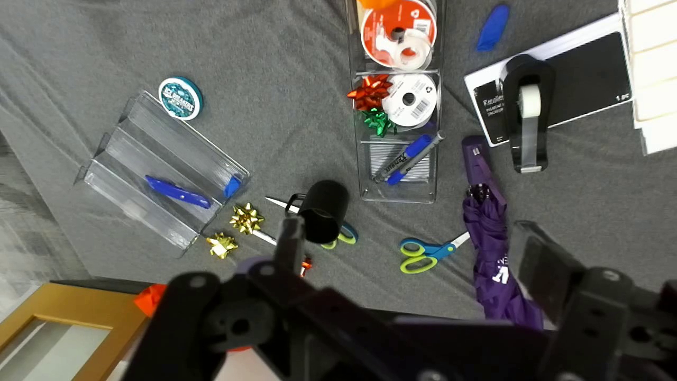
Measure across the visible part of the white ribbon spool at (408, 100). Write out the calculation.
Real size ≈ 8.4 cm
Edge pixels: (381, 100), (437, 100)
Size in pixels = 437 - 381 = 56 px
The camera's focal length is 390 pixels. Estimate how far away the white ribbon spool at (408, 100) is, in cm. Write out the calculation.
Depth = focal length · real size / size in pixels = 390 · 8.4 / 56 = 58.5 cm
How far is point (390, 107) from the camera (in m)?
0.59
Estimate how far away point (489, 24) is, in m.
0.54
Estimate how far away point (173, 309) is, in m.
0.10
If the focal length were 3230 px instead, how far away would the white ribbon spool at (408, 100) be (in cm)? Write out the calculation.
Depth = focal length · real size / size in pixels = 3230 · 8.4 / 56 = 484.5 cm
